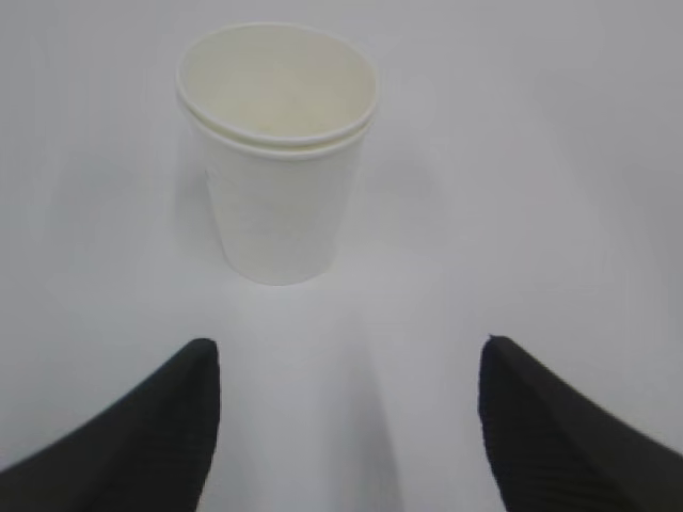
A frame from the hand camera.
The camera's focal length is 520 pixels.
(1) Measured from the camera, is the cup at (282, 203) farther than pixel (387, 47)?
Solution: Nope
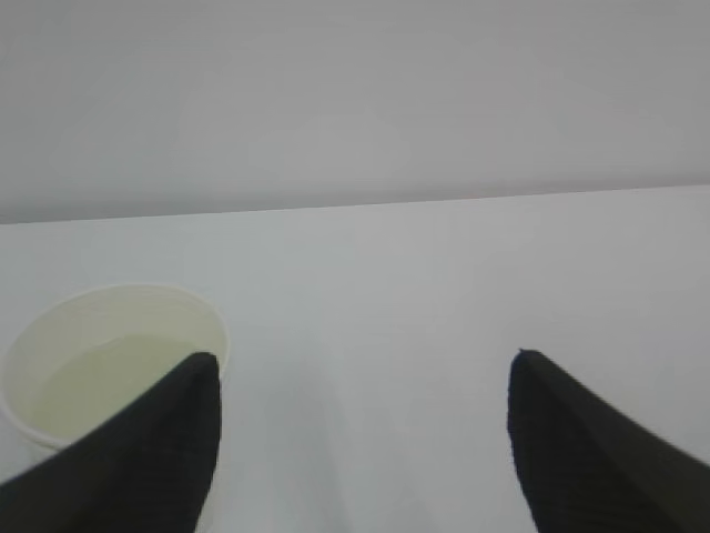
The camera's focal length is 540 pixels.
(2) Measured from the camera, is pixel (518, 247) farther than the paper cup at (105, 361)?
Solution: Yep
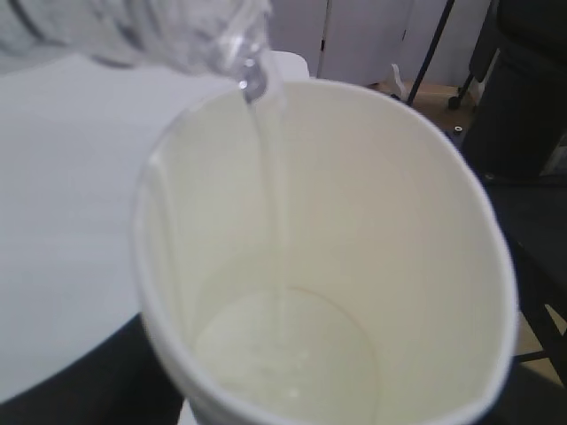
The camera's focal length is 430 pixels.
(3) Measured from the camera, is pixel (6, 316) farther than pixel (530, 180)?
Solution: Nope
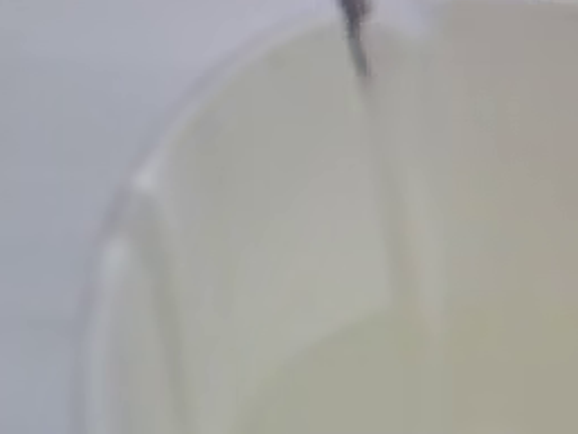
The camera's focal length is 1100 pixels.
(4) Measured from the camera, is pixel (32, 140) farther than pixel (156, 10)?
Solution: Nope
